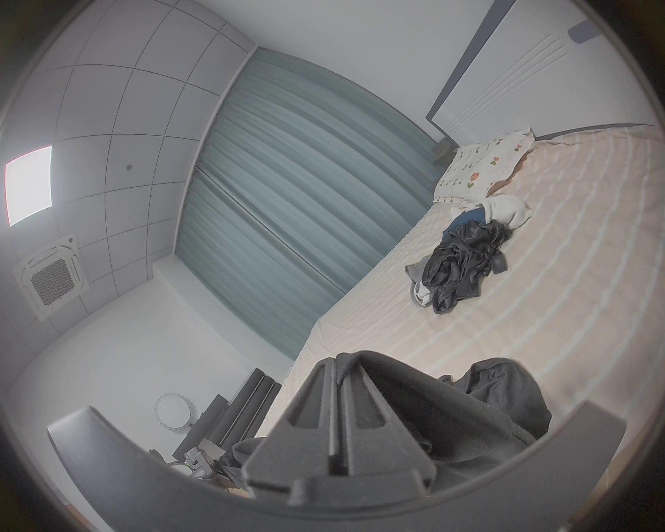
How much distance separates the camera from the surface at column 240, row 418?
Its depth is about 167.0 cm.

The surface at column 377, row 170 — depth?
Close to 146.3 cm.

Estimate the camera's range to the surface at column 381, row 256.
Roughly 174.4 cm from the viewpoint.

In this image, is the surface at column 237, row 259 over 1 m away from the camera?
yep

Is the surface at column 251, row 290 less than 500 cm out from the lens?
yep

